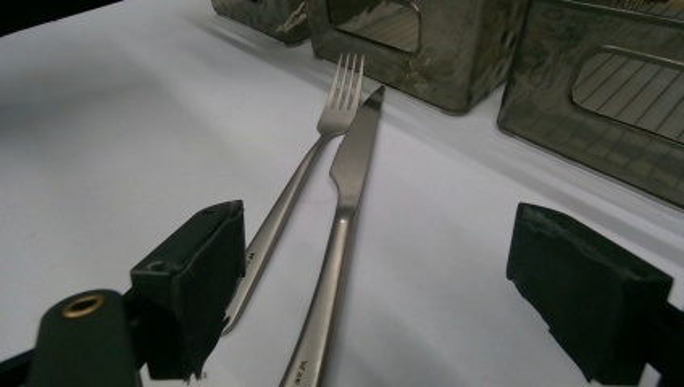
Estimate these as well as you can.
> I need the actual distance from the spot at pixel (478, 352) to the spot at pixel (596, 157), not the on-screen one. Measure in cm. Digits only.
11.8
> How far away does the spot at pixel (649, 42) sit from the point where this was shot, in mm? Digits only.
135
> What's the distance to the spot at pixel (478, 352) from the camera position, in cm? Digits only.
13.0
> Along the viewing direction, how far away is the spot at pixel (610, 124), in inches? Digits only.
6.3
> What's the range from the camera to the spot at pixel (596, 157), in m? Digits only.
0.175
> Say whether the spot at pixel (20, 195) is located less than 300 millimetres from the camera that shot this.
Yes.
